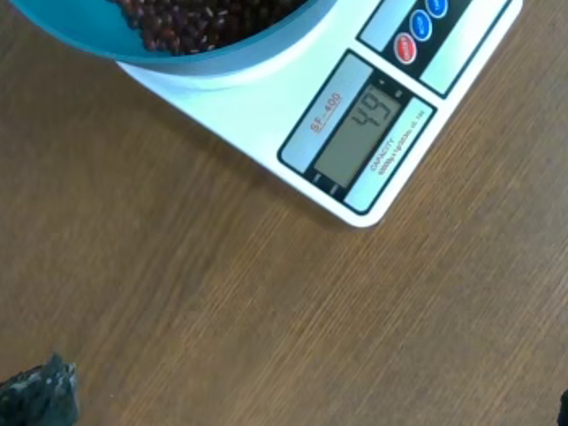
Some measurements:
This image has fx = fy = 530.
The display is positioned to the gripper's right.
Moving straight along its axis, the tool tip reaches the level of the white scale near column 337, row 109 after 19.6 cm.
To aim the arm at the white scale, jog it 0.6 cm to the right and 0.2 cm up.
The forward offset of the display from the gripper's fingertips along the gripper's axis is 19.3 cm.
